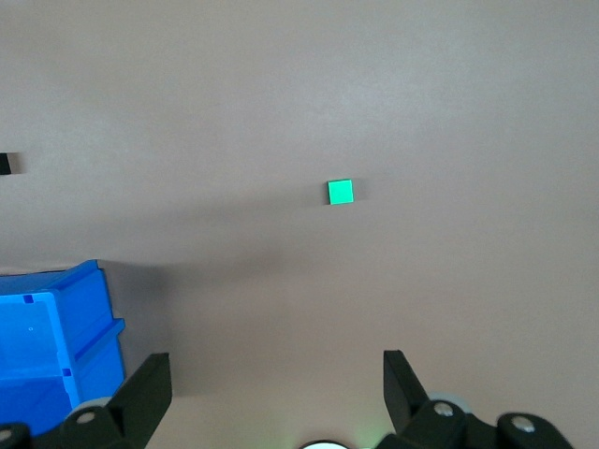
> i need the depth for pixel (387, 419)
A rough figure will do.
Roughly 0.69 metres.
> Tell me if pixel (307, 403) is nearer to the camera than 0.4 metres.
No.
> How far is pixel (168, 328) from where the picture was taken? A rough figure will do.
Roughly 0.67 metres.
